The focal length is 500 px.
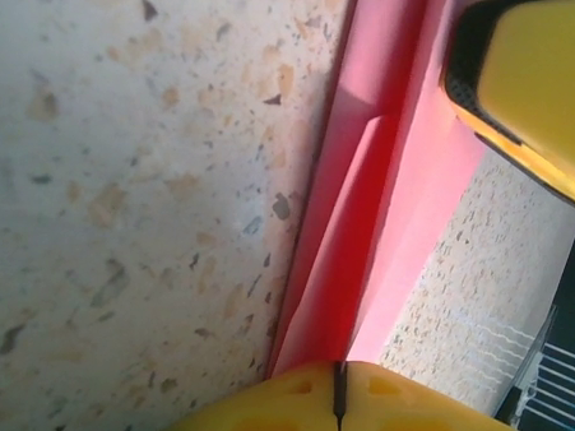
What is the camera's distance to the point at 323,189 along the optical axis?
0.076m

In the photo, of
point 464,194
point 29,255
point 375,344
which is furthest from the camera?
point 464,194

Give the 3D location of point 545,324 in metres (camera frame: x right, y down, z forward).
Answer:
(0.327, 0.139, 0.603)

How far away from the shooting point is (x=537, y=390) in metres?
0.679

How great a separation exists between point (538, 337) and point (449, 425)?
1.907 ft

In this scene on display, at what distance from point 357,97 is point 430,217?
5.6cm

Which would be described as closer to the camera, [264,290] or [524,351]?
[264,290]

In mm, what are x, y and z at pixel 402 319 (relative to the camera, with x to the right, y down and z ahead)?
(31, 28, 134)

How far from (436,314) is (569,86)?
109 mm

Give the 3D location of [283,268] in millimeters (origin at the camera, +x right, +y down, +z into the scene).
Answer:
(0, 8, 78)

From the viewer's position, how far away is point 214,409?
72mm

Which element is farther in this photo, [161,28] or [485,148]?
[485,148]

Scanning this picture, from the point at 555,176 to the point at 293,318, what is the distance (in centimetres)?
6.2

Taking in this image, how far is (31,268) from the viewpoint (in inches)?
1.81

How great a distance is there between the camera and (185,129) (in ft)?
0.178

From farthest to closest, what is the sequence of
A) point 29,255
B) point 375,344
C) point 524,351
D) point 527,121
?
point 524,351 → point 375,344 → point 527,121 → point 29,255

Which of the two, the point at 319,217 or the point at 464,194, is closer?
the point at 319,217

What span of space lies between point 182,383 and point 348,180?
3.7 centimetres

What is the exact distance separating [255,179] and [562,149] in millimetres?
43

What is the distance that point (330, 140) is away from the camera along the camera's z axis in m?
0.073

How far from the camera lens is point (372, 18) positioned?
69 millimetres

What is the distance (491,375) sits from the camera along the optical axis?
329 millimetres

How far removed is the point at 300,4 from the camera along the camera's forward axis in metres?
0.061
